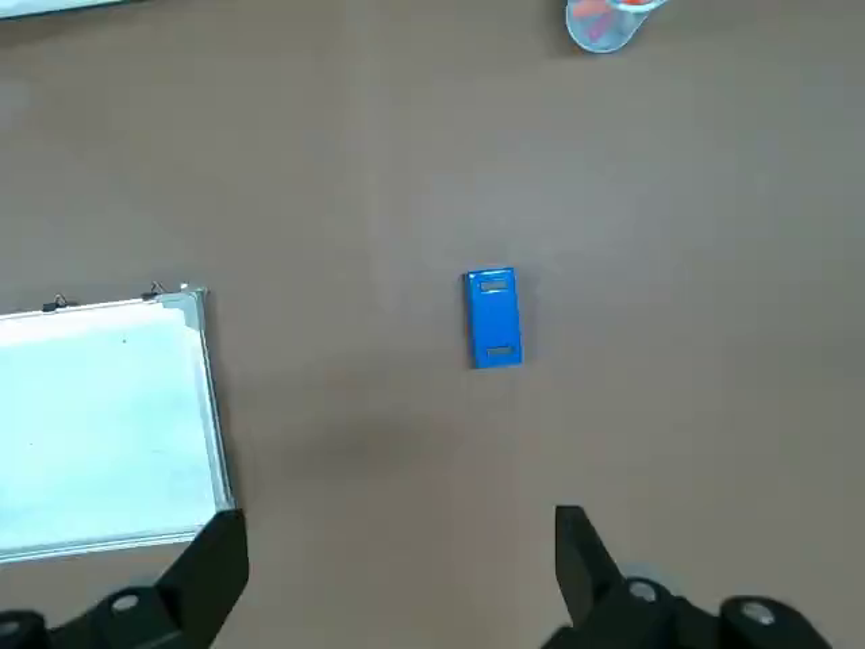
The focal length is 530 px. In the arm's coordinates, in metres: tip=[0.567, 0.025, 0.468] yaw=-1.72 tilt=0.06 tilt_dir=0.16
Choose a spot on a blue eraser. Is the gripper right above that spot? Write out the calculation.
Blue eraser: pixel (491, 290)
Where the gripper would land: (435, 350)
Error right in the image ~ 0.062 m
Error up in the image ~ 0.069 m
Image right, in the arm's axes = (cos(yaw), sin(yaw)) = (cos(-1.72), sin(-1.72)) = (-0.149, -0.989)
Image up, in the arm's axes = (-sin(yaw), cos(yaw)) = (0.989, -0.149)
Move = error right * image right + error up * image up = 0.062 * (-0.149, -0.989) + 0.069 * (0.989, -0.149) = (0.059, -0.072) m
Goal = tip + move = (0.567, 0.025) + (0.059, -0.072) = (0.626, -0.047) m
Length of the move = sqrt(0.059**2 + (-0.072)**2) = 0.093 m
Lined up (within 0.02 m)? 0.093 >= 0.02, so no
